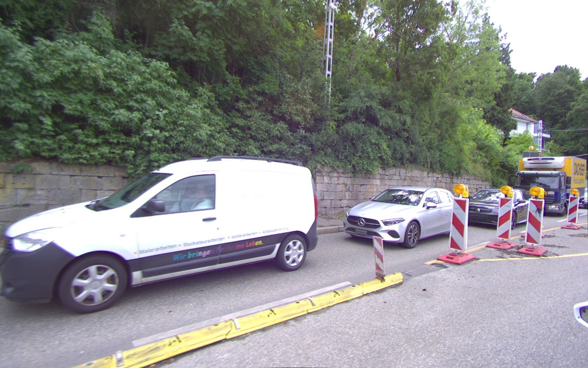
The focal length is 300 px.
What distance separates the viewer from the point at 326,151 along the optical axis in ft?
37.5

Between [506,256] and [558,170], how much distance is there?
50.0 ft

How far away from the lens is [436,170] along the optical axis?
16.7 meters

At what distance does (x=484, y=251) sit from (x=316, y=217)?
5038 millimetres

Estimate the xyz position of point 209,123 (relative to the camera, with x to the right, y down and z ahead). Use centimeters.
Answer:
(-246, -172, 858)

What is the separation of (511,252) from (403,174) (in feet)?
24.7

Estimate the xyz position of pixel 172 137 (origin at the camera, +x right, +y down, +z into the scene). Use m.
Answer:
(-3.04, -1.14, 7.40)

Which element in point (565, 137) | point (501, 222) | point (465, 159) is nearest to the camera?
point (501, 222)

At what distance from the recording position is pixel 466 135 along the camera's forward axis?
2465 centimetres

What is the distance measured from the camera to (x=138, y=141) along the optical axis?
697 centimetres

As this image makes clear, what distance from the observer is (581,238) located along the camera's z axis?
9150mm

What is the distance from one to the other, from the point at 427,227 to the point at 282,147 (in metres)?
4.98

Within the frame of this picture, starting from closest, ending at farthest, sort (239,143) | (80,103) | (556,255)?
(80,103) < (556,255) < (239,143)

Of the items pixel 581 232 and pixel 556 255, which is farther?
pixel 581 232

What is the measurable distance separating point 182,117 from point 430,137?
14037mm

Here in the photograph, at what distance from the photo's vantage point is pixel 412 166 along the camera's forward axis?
15.2 m

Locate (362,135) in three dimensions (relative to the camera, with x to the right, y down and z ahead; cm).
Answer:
(265, -196, 1211)

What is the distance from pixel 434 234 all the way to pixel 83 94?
9.50 meters

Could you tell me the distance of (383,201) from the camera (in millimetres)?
7875

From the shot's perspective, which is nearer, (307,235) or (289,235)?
(289,235)

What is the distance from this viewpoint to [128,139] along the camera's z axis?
6858mm

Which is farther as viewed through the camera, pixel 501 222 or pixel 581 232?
pixel 581 232

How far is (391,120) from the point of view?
533 inches
